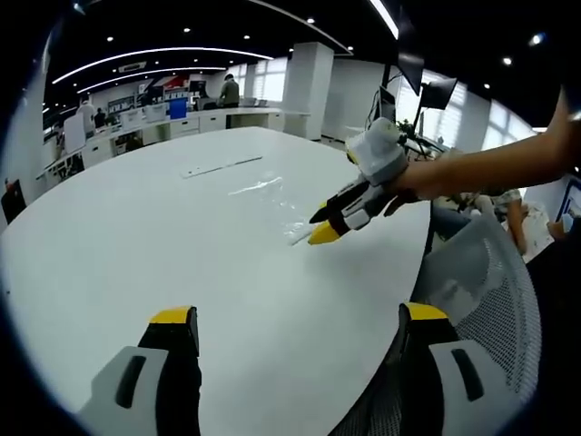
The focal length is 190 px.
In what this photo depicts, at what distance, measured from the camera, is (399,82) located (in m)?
3.08

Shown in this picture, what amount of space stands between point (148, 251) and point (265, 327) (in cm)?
22.4

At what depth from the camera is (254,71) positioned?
4.59 m

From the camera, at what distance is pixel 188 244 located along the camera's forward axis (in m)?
0.28

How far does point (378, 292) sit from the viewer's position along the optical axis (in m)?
0.25

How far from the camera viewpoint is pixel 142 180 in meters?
0.43

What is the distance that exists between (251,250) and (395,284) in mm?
236

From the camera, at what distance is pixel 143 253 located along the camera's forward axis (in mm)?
237

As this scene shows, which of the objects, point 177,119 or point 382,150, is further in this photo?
point 177,119

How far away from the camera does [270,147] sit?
2.624 feet

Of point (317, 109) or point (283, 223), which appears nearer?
point (283, 223)

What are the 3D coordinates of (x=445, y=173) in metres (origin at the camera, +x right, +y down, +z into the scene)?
(0.197, -0.060, 0.192)

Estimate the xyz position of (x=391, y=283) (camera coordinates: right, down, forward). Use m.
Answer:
(0.151, 0.102, 0.265)

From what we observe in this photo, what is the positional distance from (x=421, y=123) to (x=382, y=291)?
1.86 meters

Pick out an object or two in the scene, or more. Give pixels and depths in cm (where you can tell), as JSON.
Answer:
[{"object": "thin flat strip", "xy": [222, 167], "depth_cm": 55.0}, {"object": "bag", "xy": [271, 193], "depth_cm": 45.1}, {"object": "grey mesh chair", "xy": [491, 272]}]

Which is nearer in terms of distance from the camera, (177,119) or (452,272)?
(452,272)

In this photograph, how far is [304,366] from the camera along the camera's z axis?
0.16 metres

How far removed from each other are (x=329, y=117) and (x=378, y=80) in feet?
5.43
